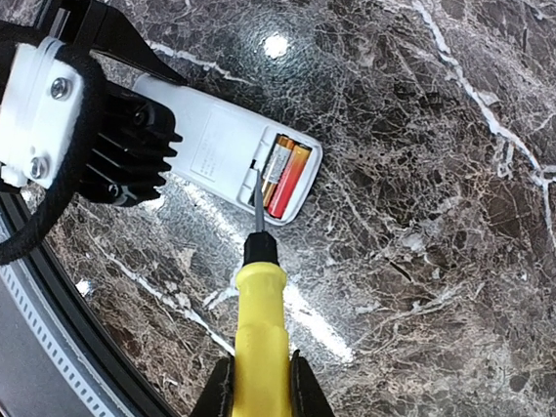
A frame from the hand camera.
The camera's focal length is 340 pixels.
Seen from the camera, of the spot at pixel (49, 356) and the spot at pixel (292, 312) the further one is the spot at pixel (49, 356).
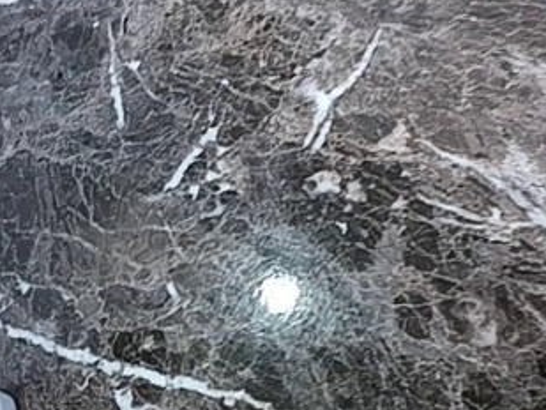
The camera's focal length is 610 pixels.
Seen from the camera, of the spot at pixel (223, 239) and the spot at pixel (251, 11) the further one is the spot at pixel (251, 11).
